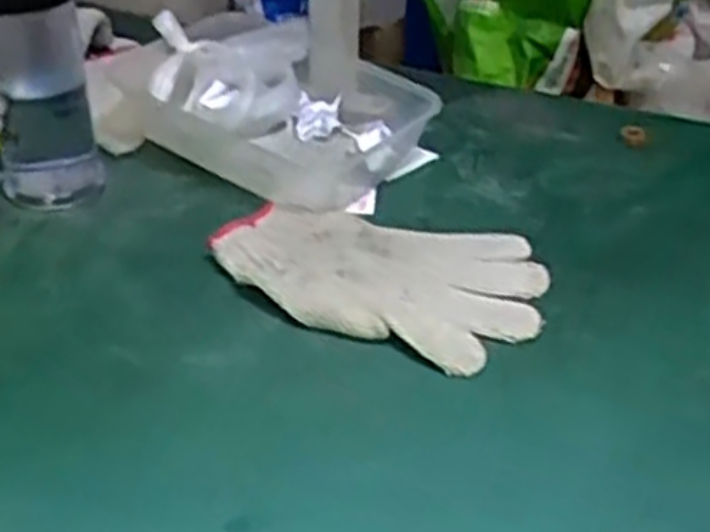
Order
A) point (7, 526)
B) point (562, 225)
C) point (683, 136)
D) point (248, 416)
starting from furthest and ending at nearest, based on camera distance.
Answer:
point (683, 136)
point (562, 225)
point (248, 416)
point (7, 526)

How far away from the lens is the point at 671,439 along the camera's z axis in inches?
19.86

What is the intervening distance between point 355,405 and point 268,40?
13.67 inches

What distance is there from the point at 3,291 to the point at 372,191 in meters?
0.258

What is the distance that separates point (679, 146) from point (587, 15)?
1001 mm

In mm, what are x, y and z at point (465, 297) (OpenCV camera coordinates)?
(68, 19, 597)

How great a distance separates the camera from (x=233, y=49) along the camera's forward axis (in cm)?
76.3

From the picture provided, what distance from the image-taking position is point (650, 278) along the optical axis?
621 millimetres

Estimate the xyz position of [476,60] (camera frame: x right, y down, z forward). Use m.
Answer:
(0.224, -0.376, 1.796)

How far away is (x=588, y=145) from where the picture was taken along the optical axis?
2.521ft

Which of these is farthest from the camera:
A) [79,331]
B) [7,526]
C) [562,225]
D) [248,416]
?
[562,225]

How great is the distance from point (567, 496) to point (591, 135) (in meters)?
0.379

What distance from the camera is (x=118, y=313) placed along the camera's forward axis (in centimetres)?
60.2

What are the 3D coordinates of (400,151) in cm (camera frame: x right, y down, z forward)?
(3.6, -8.9, 76.2)

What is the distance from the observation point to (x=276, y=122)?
0.753 metres

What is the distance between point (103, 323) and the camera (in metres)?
0.595

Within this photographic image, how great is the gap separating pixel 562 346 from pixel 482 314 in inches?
2.01

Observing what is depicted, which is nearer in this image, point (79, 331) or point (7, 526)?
point (7, 526)

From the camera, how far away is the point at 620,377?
21.52 inches

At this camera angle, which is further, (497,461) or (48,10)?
(48,10)

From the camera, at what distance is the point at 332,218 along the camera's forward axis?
66.0cm

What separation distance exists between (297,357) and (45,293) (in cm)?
17.1

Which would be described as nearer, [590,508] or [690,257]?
[590,508]
